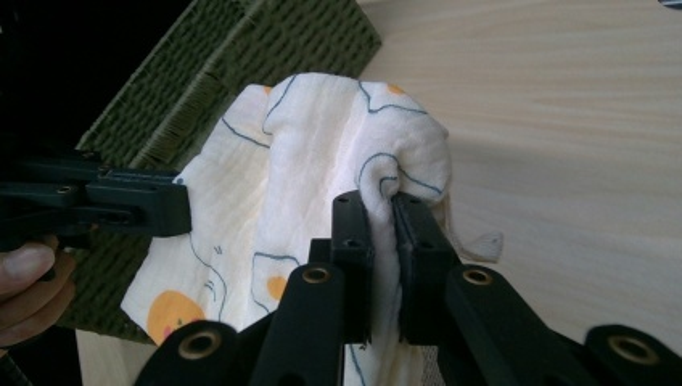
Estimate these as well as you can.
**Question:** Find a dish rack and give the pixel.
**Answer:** no dish rack in view

**Question:** Which is nearest the camera out of the spot at pixel (565,322) and the spot at pixel (319,172)?
**Answer:** the spot at pixel (319,172)

**Question:** Would you say the cloth @ (322,151) lies more than 8 inches from where the camera is? Write 1 for yes and 0 for no.
**Answer:** 0

**Question:** Identify the one closer to the camera: the spot at pixel (637,124) or the spot at pixel (251,82).
**Answer:** the spot at pixel (637,124)

